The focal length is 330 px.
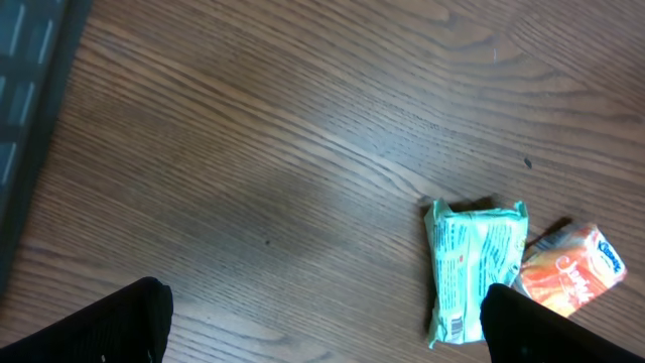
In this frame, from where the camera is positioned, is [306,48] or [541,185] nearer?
[306,48]

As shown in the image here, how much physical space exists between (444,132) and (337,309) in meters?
0.17

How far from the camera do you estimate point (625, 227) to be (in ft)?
0.93

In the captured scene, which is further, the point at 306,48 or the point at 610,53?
the point at 610,53

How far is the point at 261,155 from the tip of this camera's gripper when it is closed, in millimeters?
167

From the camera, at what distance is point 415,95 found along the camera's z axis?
0.826 feet

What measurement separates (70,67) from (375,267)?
0.27 m

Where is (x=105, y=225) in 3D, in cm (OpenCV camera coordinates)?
(-16.4, 3.2, 24.3)

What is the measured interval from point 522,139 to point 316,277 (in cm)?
20.1

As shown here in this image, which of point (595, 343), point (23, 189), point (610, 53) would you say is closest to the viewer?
point (595, 343)

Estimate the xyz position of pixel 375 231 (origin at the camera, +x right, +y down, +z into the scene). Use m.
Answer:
(0.041, 0.039, 0.262)

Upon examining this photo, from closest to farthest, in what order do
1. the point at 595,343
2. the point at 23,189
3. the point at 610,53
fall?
the point at 595,343, the point at 23,189, the point at 610,53

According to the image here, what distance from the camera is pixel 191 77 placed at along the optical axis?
9.29 inches

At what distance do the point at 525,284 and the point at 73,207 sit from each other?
1.141 ft

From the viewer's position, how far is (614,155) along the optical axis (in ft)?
0.90

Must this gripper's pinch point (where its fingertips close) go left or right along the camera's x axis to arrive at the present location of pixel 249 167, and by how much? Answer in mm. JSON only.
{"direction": "left", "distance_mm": 55}

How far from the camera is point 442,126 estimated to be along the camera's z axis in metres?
0.26

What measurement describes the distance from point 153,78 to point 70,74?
57mm

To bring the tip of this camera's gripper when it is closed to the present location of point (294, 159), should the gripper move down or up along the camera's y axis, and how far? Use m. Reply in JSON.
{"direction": "up", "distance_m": 0.051}

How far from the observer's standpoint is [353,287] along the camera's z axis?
10.46 inches

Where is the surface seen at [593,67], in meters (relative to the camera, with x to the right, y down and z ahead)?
(0.219, -0.094, 0.263)

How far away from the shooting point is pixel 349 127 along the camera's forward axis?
25.0cm

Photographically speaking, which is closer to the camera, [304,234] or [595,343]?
[595,343]

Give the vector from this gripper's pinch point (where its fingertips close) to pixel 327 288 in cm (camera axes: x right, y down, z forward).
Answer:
(0.4, 5.2, 16.9)

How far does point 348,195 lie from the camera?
0.26 metres

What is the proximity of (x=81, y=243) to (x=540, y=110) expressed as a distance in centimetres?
37.3

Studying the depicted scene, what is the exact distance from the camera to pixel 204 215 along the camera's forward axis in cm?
24.8
